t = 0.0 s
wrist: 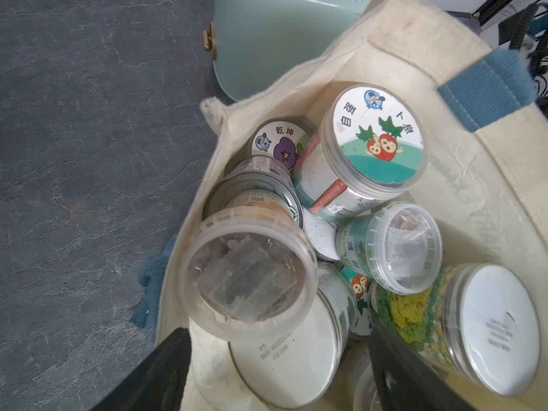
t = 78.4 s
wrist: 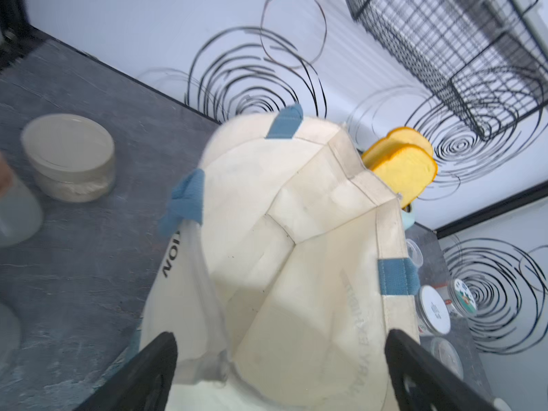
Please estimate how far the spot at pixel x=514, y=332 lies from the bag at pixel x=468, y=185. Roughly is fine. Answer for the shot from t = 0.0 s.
11 cm

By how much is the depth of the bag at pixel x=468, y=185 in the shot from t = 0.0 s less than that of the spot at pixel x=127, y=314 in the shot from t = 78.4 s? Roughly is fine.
9 cm

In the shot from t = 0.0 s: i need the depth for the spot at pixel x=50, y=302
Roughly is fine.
25 cm

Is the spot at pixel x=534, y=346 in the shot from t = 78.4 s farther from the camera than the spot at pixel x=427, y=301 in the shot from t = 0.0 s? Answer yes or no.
Yes

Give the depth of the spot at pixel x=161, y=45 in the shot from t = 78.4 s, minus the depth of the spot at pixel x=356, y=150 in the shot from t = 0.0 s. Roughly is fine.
28 cm

